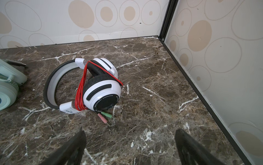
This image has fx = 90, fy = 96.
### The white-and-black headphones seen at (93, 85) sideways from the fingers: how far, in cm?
It's 8.5 cm to the left.

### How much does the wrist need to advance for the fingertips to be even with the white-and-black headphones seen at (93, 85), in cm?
Roughly 12.1 cm.

